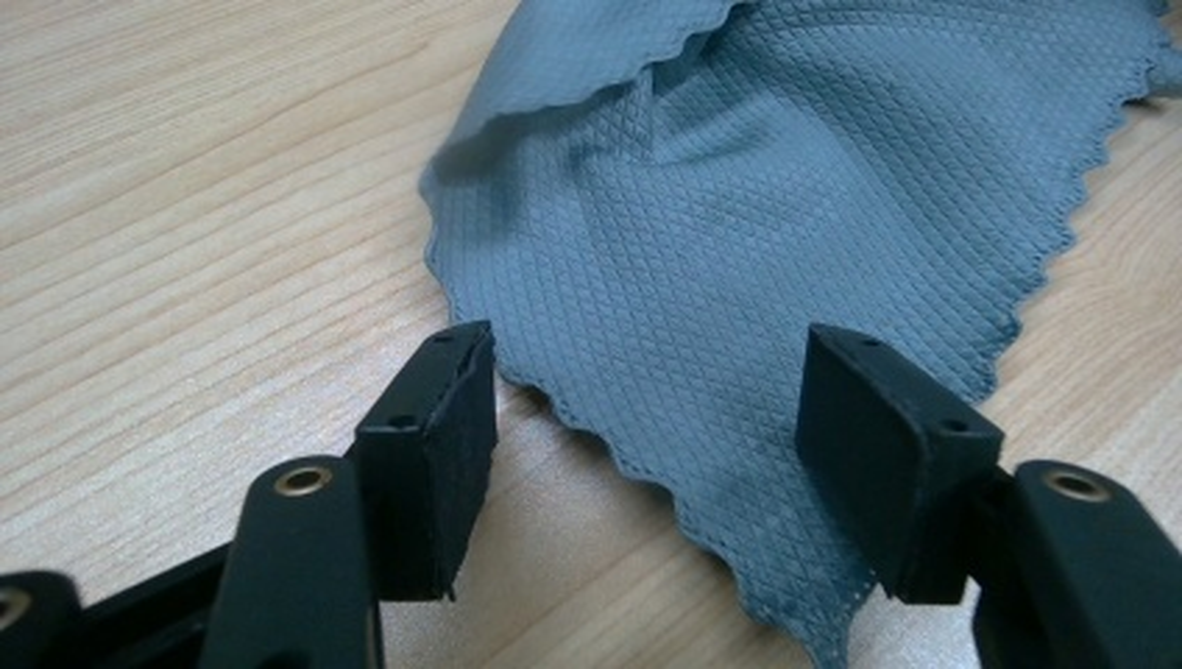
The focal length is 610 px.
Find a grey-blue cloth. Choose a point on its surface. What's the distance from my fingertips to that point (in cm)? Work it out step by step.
Where the fingertips would meet: pixel (642, 375), depth ≈ 11.4 cm
Grey-blue cloth: pixel (728, 174), depth ≈ 12.4 cm
Ahead = object depth − fingertip depth = 12.4 − 11.4 = 1.0 cm
Right of the fingertips ≈ 1.9 cm
Down from the fingertips ≈ -4.0 cm
Straight-line distance = √(ahead² + right² + down²) = √(1.0² + 1.9² + (-4.0)²) = 4.5 cm
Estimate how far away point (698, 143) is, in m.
0.135
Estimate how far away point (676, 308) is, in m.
0.103
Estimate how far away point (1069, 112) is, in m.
0.145
